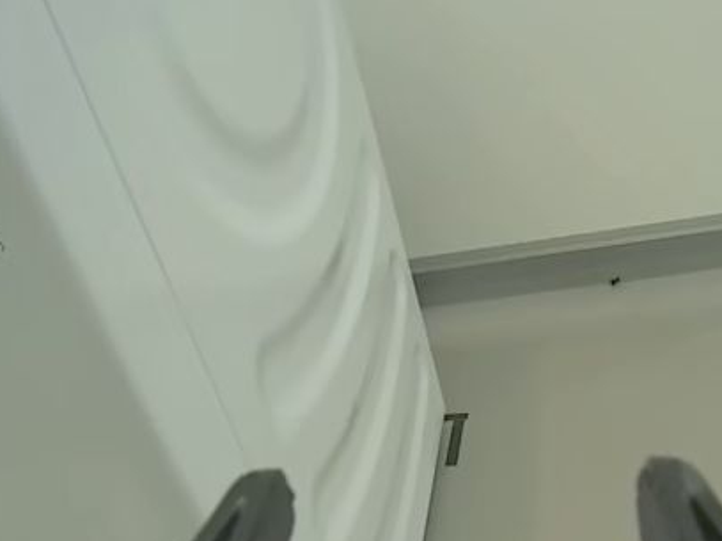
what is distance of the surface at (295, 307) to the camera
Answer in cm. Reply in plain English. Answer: 49.3 cm.
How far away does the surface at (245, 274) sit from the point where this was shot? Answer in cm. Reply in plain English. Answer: Maybe 43.6 cm.
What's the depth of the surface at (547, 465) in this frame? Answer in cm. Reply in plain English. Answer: Roughly 73.9 cm.
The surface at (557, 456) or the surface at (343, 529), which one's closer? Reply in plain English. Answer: Should be the surface at (343, 529).
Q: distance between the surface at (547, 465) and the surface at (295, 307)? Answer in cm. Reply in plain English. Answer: They're about 35.1 cm apart.
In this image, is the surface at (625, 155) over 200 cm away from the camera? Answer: No
